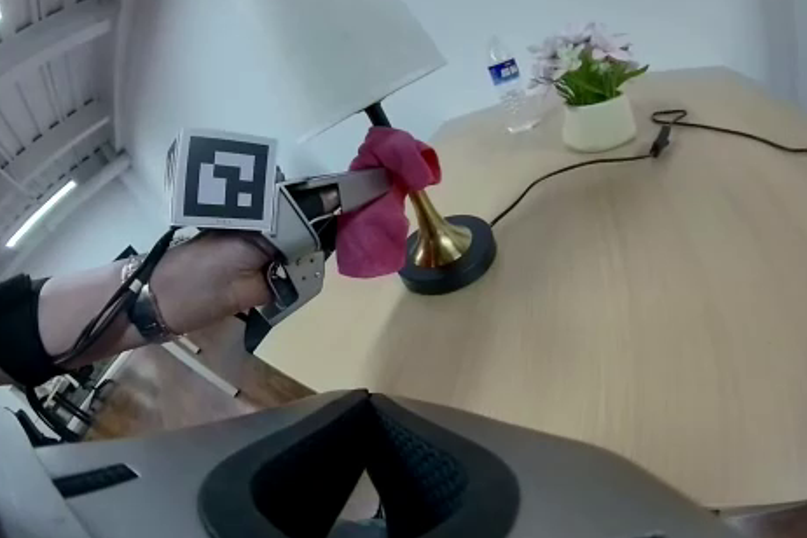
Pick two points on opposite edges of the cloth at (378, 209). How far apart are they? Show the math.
Physical size: about 15.4 cm
Edge pixels: (349, 276), (411, 135)
Apparent size = sqrt((411 - 349)^2 + (276 - 135)^2) = 154 px
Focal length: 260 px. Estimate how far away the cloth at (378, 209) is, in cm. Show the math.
Depth = focal length * physical size / apparent size = 260 * 15.4 / 154 = 26.0 cm
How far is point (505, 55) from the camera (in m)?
0.44
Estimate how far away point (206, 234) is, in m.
0.17
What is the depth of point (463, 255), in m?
0.29
